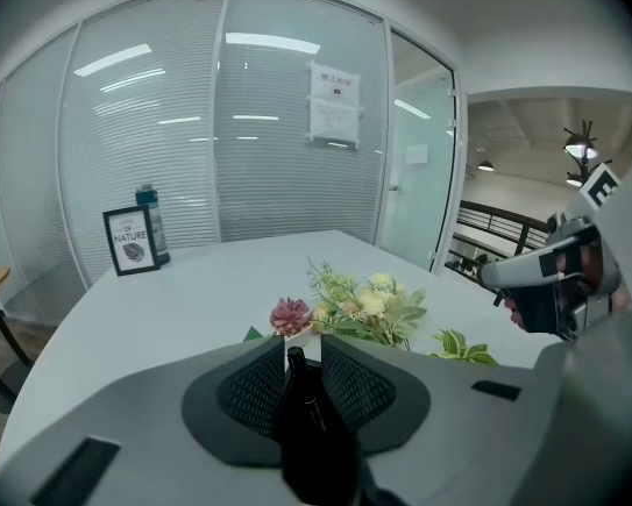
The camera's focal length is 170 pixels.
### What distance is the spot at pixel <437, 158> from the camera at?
About 144.0 centimetres

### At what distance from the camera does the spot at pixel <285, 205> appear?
About 98.4 centimetres

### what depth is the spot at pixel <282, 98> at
About 74.8 centimetres

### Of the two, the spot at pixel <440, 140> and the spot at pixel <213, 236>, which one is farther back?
The spot at pixel <440, 140>

